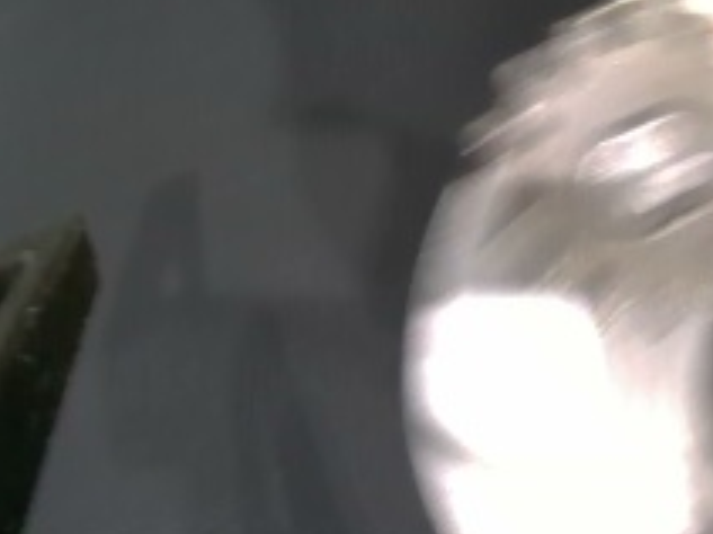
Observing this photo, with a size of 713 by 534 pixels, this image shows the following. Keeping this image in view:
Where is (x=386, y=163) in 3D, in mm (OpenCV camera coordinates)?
(5, -16, 170)

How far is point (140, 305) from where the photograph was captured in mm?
178

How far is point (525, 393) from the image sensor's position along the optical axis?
0.172 m

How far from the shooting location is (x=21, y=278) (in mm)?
111

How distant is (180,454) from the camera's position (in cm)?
18.4

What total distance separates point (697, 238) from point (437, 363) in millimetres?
45

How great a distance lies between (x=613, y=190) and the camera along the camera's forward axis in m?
0.155

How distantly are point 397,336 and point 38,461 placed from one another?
0.077 meters

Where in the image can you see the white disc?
(532, 451)

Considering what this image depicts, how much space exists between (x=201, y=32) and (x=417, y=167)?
38 mm

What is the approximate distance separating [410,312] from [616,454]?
40 millimetres

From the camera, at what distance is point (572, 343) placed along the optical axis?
16.9 cm

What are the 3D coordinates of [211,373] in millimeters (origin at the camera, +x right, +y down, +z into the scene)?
(-23, 17, 180)

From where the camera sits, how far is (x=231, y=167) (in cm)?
17.2

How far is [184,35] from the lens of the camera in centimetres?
16.7
